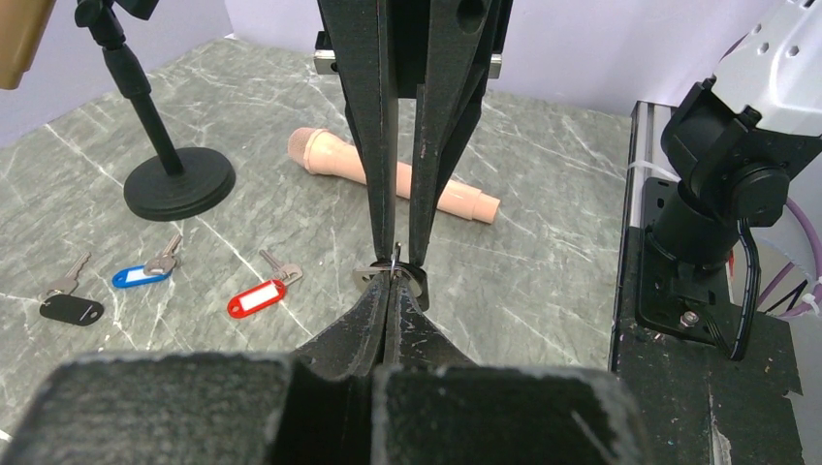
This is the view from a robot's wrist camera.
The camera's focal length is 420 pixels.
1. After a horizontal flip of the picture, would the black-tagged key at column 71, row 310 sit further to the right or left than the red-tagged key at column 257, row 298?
right
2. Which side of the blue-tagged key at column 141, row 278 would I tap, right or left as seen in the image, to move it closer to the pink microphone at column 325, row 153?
left
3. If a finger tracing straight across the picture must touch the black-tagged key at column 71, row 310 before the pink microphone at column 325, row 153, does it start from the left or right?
left
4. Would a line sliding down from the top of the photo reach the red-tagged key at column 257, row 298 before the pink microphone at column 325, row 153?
no
